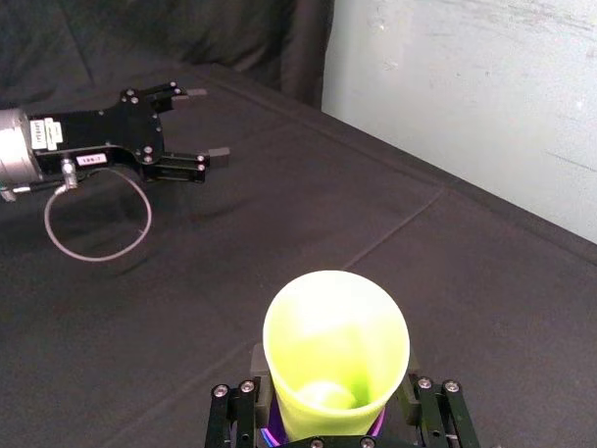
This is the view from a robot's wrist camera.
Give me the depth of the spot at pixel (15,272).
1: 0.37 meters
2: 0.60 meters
1

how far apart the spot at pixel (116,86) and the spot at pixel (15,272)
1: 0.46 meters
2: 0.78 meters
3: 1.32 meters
1

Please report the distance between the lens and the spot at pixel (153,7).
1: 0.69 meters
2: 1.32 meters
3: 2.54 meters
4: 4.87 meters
1

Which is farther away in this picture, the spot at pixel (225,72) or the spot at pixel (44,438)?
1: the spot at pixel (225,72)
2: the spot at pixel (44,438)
1

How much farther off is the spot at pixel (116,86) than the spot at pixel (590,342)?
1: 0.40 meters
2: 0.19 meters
1

